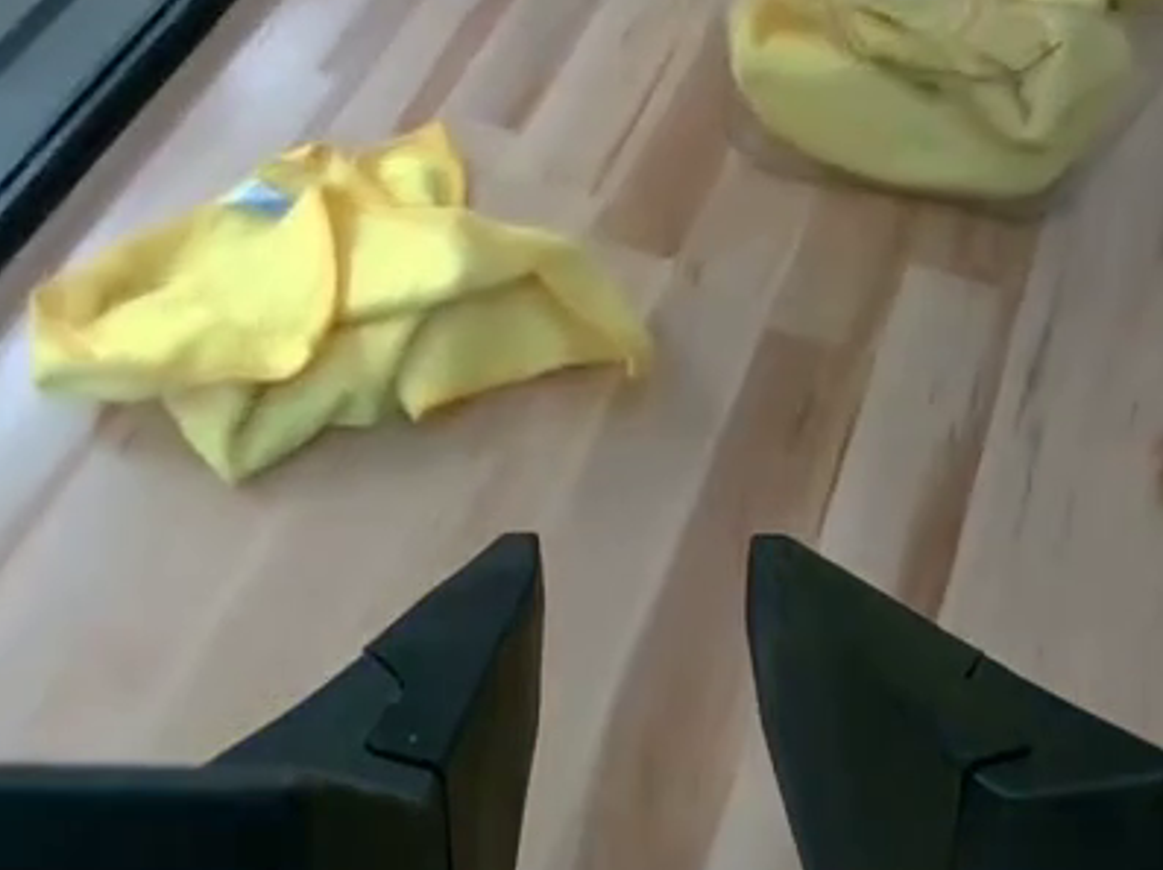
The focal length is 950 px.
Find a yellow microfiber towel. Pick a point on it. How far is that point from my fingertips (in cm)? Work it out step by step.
Where the fingertips would meet: at (657, 584), depth ≈ 11.0 cm
Yellow microfiber towel: at (323, 306), depth ≈ 35.2 cm
Forward = object depth - fingertip depth = 35.2 - 11.0 = 24.2 cm
Right of the fingertips ≈ -10.1 cm
Down from the fingertips ≈ -6.1 cm
Straight-line distance = √(forward² + right² + down²) = √(24.2² + (-10.1)² + (-6.1)²) = 26.9 cm
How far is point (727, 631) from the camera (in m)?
0.31
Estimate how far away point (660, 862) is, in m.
0.28
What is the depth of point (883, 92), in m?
0.35
